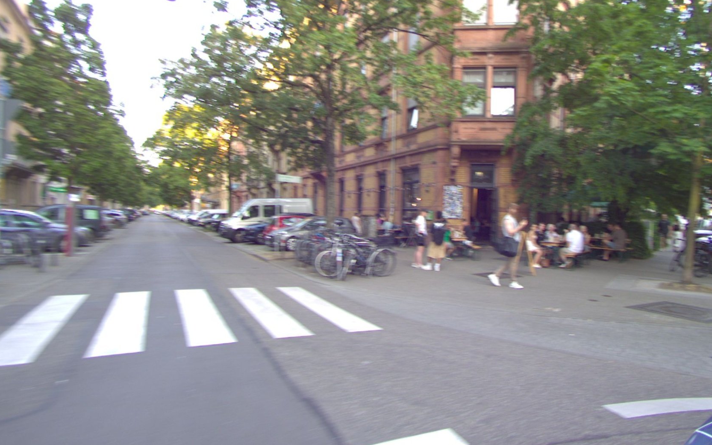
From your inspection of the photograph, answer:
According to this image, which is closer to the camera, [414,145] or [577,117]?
[577,117]

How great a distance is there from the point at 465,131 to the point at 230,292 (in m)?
12.3

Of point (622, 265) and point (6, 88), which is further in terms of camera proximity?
point (622, 265)

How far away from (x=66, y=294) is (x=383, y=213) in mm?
16145

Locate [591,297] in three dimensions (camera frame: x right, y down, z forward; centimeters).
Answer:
(452, 138, 801)

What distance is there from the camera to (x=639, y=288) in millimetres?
8855

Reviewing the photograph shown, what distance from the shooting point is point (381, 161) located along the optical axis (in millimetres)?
22926

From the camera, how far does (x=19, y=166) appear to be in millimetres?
29544

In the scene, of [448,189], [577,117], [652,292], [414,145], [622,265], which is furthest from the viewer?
[414,145]

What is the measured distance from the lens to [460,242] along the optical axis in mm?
15752

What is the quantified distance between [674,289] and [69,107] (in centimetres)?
2505

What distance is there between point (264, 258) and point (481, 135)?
32.0 feet

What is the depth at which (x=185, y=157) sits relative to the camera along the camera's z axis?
115ft

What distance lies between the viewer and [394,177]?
21.8 metres

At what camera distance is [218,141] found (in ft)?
126

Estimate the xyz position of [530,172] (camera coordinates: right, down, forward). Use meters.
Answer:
(6.99, -1.95, 16.74)

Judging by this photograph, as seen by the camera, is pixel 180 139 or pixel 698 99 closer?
pixel 698 99

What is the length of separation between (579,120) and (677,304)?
27.8 feet

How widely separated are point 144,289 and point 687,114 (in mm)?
12159

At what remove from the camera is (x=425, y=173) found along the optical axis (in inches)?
764

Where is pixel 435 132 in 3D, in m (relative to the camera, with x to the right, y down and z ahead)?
(3.55, -3.84, 18.66)

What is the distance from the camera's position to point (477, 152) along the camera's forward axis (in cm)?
1810

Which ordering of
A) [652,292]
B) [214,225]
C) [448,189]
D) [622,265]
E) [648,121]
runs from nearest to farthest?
[652,292] → [648,121] → [622,265] → [448,189] → [214,225]
